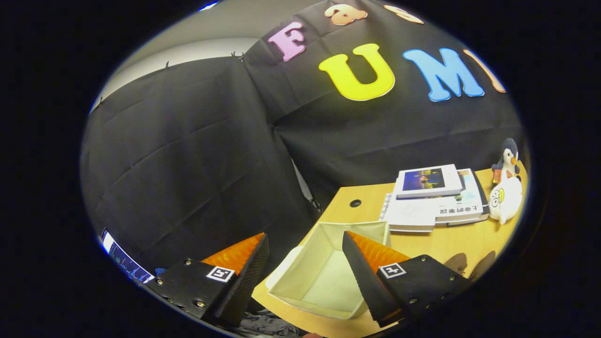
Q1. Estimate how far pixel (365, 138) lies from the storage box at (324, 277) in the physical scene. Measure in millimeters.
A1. 693 mm

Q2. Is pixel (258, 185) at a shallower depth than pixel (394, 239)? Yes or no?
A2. no

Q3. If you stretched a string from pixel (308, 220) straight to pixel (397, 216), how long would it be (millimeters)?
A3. 753 mm

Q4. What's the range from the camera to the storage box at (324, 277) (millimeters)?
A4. 351 mm

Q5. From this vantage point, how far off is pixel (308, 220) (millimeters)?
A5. 1052 mm

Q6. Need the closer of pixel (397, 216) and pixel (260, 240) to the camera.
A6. pixel (260, 240)

